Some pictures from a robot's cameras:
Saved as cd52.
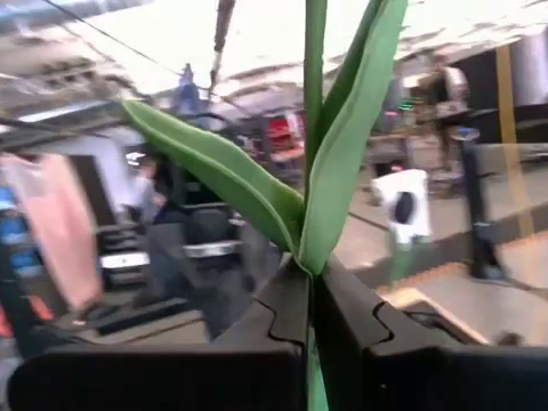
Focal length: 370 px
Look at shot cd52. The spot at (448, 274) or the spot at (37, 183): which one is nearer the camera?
the spot at (448, 274)
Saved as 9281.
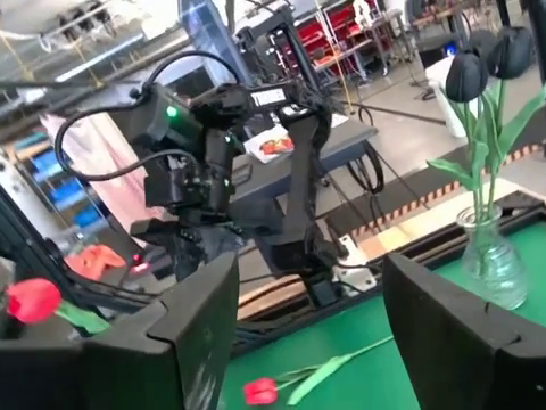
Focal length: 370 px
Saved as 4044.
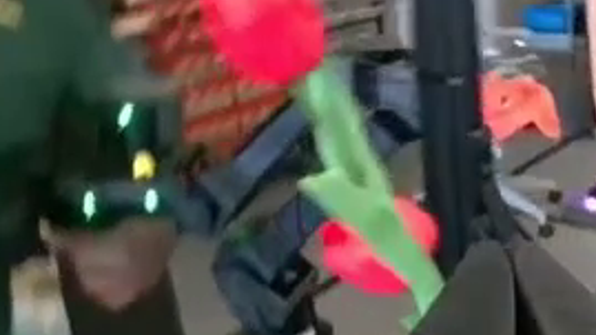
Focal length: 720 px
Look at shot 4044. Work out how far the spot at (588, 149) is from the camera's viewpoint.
approximately 3.36 m
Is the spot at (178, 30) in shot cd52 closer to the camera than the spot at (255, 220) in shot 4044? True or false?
false
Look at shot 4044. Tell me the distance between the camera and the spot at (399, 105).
approximately 0.51 m
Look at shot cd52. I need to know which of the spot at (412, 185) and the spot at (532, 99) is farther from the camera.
the spot at (532, 99)
